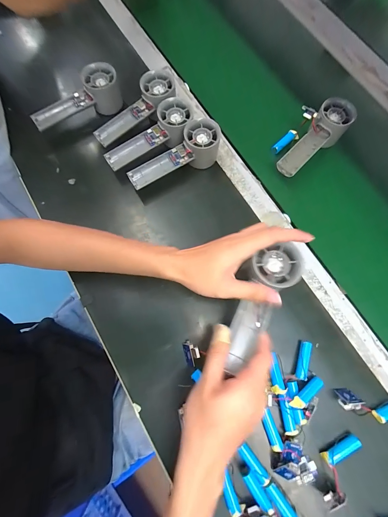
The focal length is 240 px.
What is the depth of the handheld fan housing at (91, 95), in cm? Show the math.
Edge pixels: (30, 116), (121, 94)
Actual size ≈ 16.2 cm
Apparent size = √((121 - 30)² + (116 - 94)²) = 94 px
Depth = focal length · actual size / apparent size = 240 · 16.2 / 94 = 41.4 cm
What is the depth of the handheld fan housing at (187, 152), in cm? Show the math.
Edge pixels: (136, 190), (218, 124)
Actual size ≈ 17.2 cm
Apparent size = √((218 - 136)² + (190 - 124)²) = 105 px
Depth = focal length · actual size / apparent size = 240 · 17.2 / 105 = 39.3 cm
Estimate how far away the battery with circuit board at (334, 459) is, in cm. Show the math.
Edge pixels: (353, 434), (330, 510)
Actual size ≈ 10.1 cm
Apparent size = √((353 - 330)² + (510 - 434)²) = 79 px
Depth = focal length · actual size / apparent size = 240 · 10.1 / 79 = 30.7 cm
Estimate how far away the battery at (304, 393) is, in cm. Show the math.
Edge pixels: (321, 379), (293, 408)
Actual size ≈ 5.2 cm
Apparent size = √((321 - 293)² + (408 - 379)²) = 40 px
Depth = focal length · actual size / apparent size = 240 · 5.2 / 40 = 31.2 cm
